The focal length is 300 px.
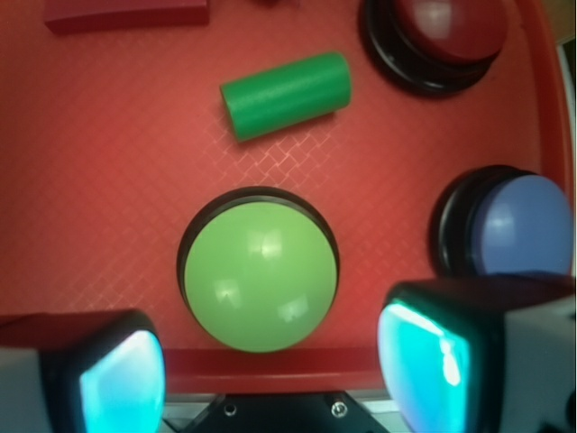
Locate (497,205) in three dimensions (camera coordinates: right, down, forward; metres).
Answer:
(0.115, -0.008, 0.147)

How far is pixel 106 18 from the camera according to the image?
15.0cm

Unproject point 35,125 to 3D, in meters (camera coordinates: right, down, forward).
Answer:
(-0.134, -0.053, 0.156)

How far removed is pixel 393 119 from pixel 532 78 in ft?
0.366

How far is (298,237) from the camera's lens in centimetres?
13.7

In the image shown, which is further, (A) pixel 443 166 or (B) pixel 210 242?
(A) pixel 443 166

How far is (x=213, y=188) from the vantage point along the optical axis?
165 millimetres

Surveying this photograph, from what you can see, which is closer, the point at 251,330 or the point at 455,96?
the point at 251,330

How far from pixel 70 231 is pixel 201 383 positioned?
110mm

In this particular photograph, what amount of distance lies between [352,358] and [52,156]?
8.06 inches

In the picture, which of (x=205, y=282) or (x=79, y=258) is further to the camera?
(x=79, y=258)

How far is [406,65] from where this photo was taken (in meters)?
0.156

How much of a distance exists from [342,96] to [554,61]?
0.547 feet

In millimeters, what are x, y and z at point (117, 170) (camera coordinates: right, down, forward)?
(-86, -27, 161)

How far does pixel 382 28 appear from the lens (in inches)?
5.99

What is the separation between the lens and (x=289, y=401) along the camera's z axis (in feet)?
0.515

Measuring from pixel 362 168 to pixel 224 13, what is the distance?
11.8 cm

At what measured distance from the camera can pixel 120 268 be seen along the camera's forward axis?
163mm

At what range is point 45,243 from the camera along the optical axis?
159 mm

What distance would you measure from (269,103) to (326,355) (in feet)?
0.463

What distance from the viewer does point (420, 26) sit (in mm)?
138
